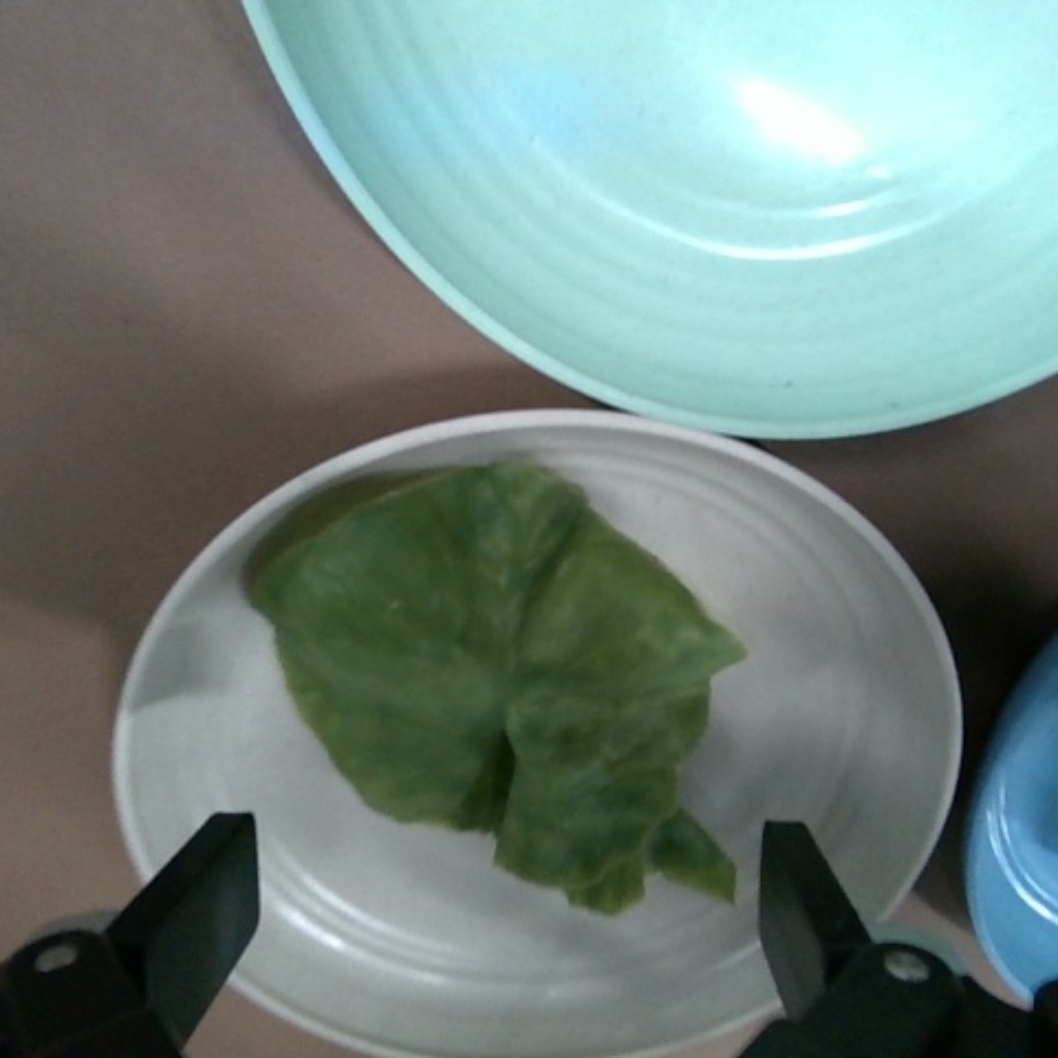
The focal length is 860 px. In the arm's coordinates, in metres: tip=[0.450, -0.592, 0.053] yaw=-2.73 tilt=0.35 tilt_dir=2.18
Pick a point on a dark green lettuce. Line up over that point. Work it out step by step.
Dark green lettuce: at (490, 673)
Spot straight below the gripper: (507, 751)
Gap right in the picture ≈ -0.003 m
Gap up in the picture ≈ 0.020 m
Picture right, in the arm's axes = (cos(yaw), sin(yaw)) = (cos(-2.73), sin(-2.73)) = (-0.916, -0.400)
Picture up, in the arm's axes = (-sin(yaw), cos(yaw)) = (0.400, -0.916)
Move = gap right × picture right + gap up × picture up = -0.003 × (-0.916, -0.400) + 0.020 × (0.400, -0.916) = (0.011, -0.017) m
Goal = tip + move = (0.450, -0.592) + (0.011, -0.017) = (0.461, -0.609) m
Length of the move = √(0.011² + (-0.017)²) = 0.02025 m
Lined up before moving (within 0.02 m)? 0.02025 ≥ 0.02, so no
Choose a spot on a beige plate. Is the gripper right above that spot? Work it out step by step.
Beige plate: at (847, 660)
Spot straight below the gripper: (507, 751)
Gap right in the picture ≈ 0.084 m
Gap up in the picture ≈ 0.009 m
Picture right, in the arm's axes = (cos(yaw), sin(yaw)) = (cos(-2.73), sin(-2.73)) = (-0.916, -0.400)
Picture up, in the arm's axes = (-sin(yaw), cos(yaw)) = (0.400, -0.916)
Move = gap right × picture right + gap up × picture up = 0.084 × (-0.916, -0.400) + 0.009 × (0.400, -0.916) = (-0.073, -0.042) m
Goal = tip + move = (0.450, -0.592) + (-0.073, -0.042) = (0.377, -0.634) m
Length of the move = √((-0.073)² + (-0.042)²) = 0.084 m
Lined up (within 0.02 m)? 0.084 ≥ 0.02, so no
